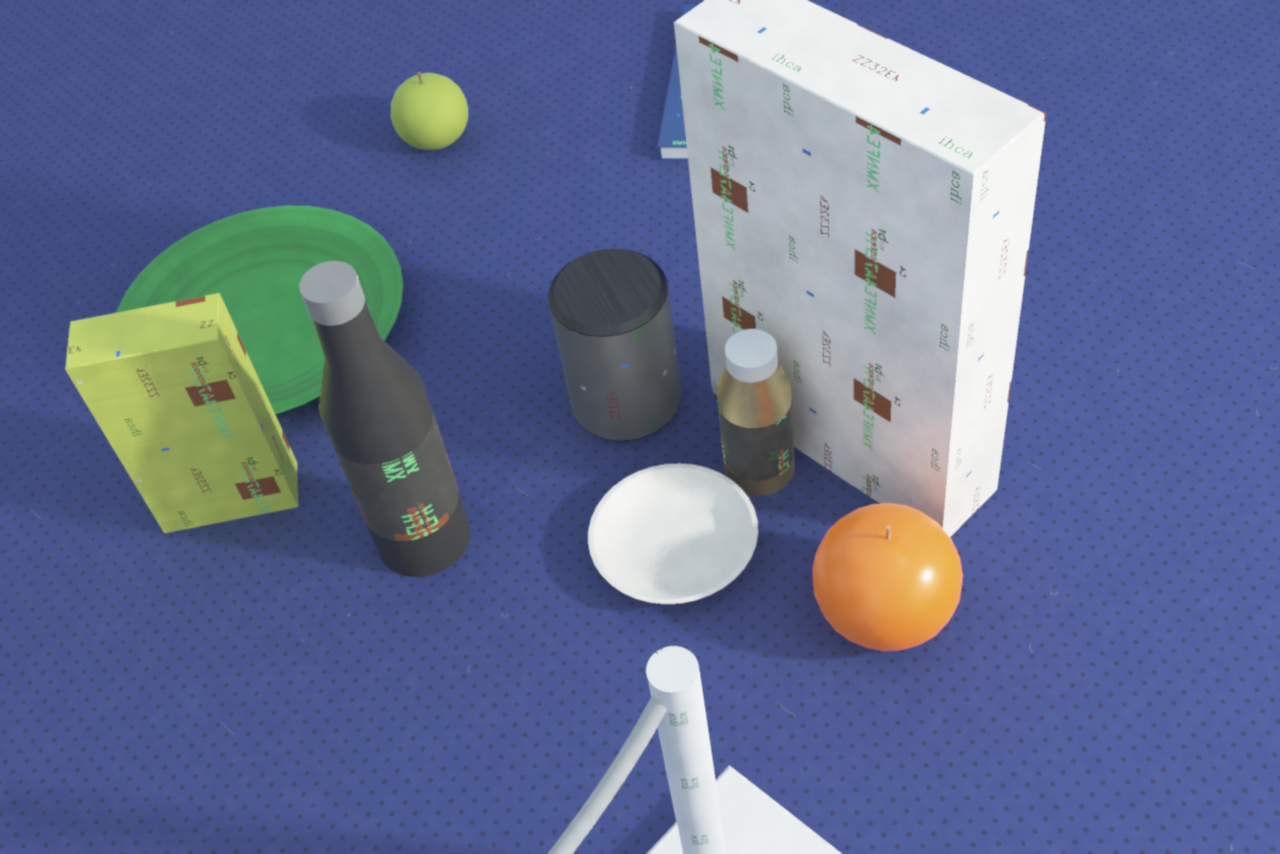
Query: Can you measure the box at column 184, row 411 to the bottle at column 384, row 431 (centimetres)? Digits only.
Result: 14.6
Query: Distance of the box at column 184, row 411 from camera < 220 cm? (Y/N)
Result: Y
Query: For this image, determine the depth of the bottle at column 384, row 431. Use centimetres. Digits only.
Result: 83.3
